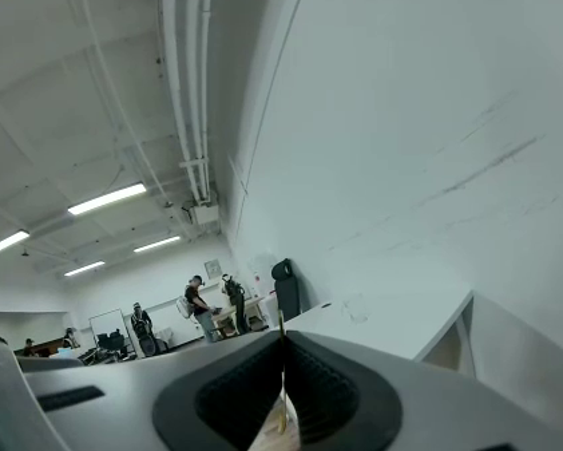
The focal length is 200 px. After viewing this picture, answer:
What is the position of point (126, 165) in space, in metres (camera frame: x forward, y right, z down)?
(2.929, -2.643, -1.047)

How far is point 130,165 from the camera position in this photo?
2.98 metres

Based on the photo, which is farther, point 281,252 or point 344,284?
point 281,252

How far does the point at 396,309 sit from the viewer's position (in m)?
0.64

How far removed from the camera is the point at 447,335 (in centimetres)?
51.0

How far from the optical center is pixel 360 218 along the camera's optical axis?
34.38 inches

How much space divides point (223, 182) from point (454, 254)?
371.4 centimetres

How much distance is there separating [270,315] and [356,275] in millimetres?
1318

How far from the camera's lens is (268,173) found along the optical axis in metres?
1.72

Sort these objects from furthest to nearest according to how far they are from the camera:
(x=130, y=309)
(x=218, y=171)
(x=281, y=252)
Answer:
(x=130, y=309) → (x=218, y=171) → (x=281, y=252)

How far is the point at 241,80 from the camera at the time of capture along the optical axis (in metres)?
1.66

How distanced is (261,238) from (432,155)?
2.21 metres

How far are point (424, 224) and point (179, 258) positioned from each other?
6.47 meters

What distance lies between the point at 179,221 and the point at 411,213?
17.738 feet

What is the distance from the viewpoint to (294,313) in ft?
5.21

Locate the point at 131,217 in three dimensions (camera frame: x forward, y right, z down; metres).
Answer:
(4.208, -3.554, -0.221)

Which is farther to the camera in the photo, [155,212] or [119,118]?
[155,212]

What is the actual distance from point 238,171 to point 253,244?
1.13m

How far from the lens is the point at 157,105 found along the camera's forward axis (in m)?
2.40

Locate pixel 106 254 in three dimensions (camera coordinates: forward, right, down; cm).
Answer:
(489.1, -518.3, 81.0)

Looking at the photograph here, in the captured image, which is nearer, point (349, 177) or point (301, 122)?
point (349, 177)

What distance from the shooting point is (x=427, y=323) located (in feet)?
1.47

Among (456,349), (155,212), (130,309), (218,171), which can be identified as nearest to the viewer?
(456,349)
